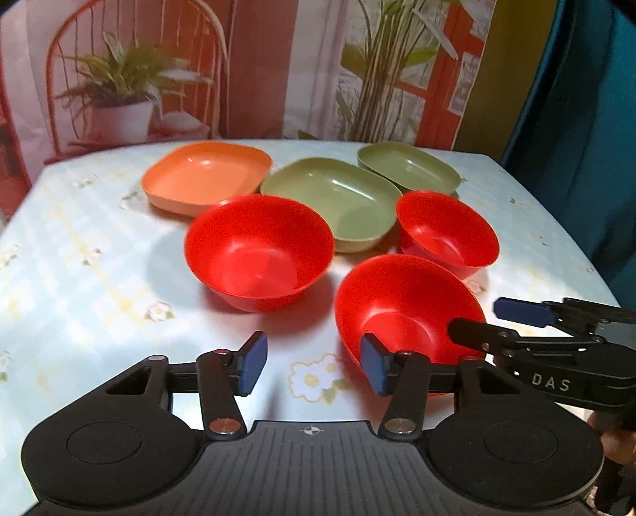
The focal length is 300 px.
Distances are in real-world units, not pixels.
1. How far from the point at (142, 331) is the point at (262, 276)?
12 cm.
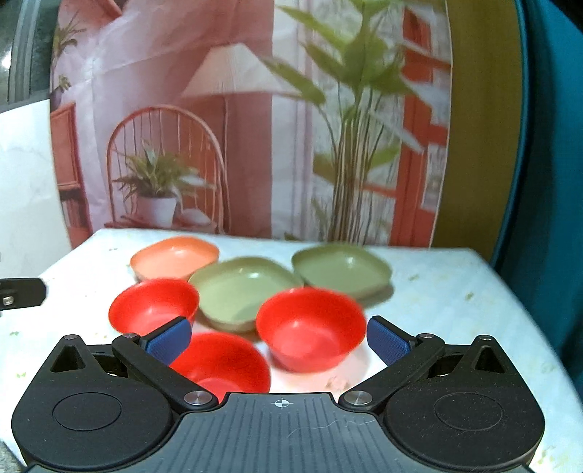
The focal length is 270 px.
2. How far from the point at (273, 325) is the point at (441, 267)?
37 cm.
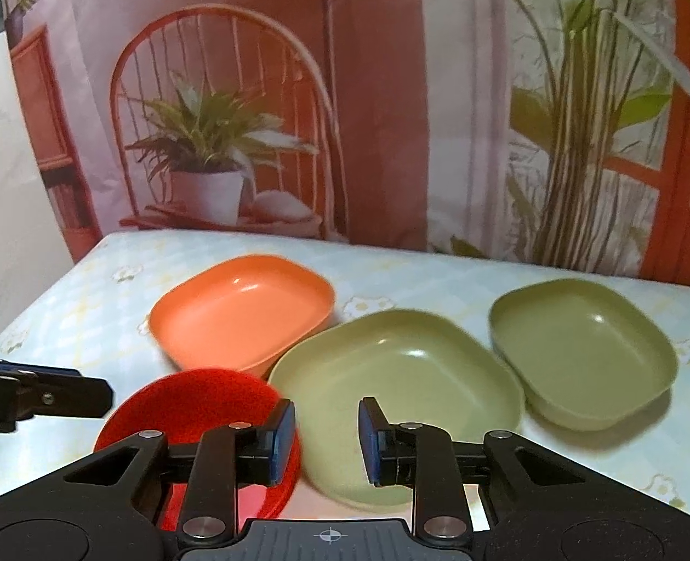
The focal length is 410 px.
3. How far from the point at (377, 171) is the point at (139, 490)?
48 cm.
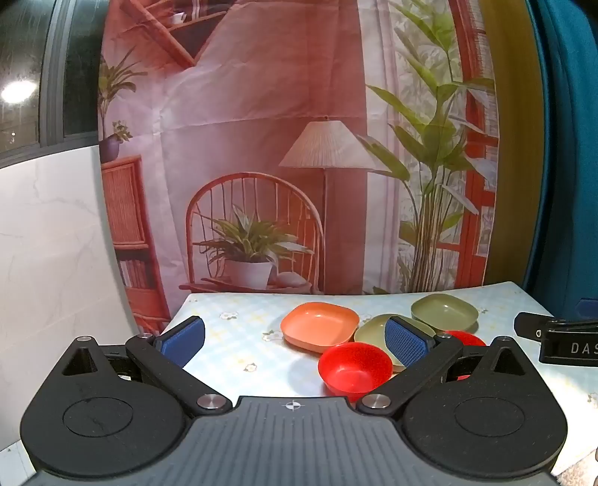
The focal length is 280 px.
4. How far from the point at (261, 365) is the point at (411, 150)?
61 cm.
